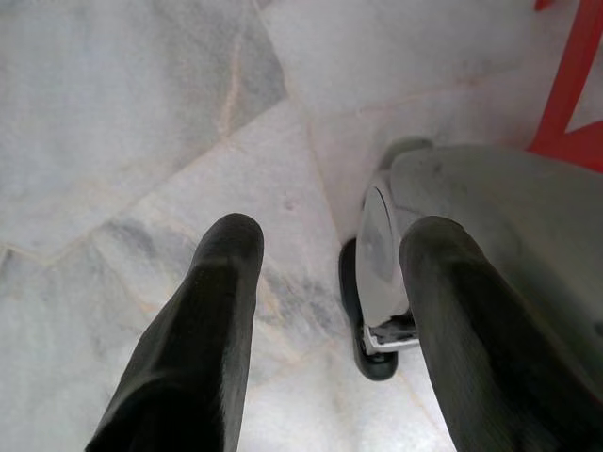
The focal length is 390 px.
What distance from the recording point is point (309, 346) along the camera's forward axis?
1.869 feet

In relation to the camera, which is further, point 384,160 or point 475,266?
point 384,160

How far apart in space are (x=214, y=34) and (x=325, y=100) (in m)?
0.192

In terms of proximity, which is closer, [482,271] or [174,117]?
[482,271]

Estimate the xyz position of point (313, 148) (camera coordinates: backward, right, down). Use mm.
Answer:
(-558, 14, -117)

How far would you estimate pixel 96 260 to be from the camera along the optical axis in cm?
58.2

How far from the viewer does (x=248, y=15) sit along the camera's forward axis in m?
0.557

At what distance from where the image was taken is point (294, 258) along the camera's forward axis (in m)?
0.566

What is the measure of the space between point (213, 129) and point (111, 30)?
216 millimetres

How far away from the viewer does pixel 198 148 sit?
0.567 metres

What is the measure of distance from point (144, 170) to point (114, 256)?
0.138 meters

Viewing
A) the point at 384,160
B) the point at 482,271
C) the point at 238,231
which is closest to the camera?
the point at 482,271

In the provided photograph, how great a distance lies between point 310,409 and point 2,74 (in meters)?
0.687

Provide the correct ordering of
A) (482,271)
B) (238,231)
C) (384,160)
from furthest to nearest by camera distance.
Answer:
(384,160) → (238,231) → (482,271)

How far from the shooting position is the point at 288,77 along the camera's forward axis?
1.826 feet

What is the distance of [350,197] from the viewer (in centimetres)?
55.8

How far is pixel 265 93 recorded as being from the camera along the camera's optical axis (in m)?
0.559

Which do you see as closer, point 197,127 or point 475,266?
point 475,266

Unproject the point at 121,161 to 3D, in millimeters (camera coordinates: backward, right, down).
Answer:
(-574, -275, -102)

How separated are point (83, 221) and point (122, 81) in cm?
22.0

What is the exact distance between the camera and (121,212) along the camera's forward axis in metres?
0.577

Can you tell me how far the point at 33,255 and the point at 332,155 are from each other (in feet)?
1.577

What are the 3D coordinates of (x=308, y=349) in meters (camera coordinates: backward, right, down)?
(-0.570, 0.007, 0.180)
